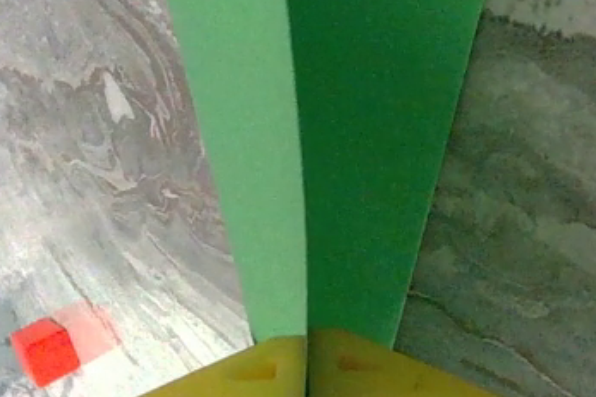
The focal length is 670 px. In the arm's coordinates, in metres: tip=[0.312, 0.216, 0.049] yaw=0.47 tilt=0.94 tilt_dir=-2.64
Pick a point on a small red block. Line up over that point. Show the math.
Small red block: pixel (43, 349)
Going straight down, the gripper lands at: (469, 269)
Error right in the image: about -0.319 m
Error up in the image: about -0.271 m
Image right, in the arm's axes = (cos(yaw), sin(yaw)) = (cos(0.47), sin(0.47)) = (0.892, 0.453)
Image up, in the arm's axes = (-sin(yaw), cos(yaw)) = (-0.453, 0.892)
Move = error right * image right + error up * image up = -0.319 * (0.892, 0.453) + (-0.271) * (-0.453, 0.892) = (-0.162, -0.386) m
Goal = tip + move = (0.312, 0.216) + (-0.162, -0.386) = (0.150, -0.170) m
Distance to move = sqrt((-0.162)^2 + (-0.386)^2) = 0.419 m
Lined up already (within 0.02 m)? 0.419 >= 0.02, so no
